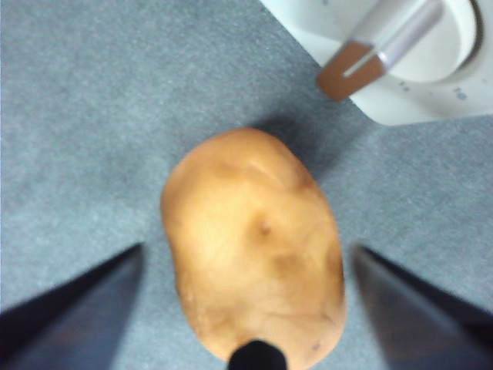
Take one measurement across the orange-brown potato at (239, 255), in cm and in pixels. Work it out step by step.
Actual size: about 5.5 cm
Opposite edges: (174, 269), (338, 235)
Size in pixels = sqrt((338 - 174)^2 + (269 - 235)^2) = 167 px
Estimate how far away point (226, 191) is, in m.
0.104
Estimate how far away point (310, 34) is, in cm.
11.6
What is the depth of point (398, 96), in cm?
11.0
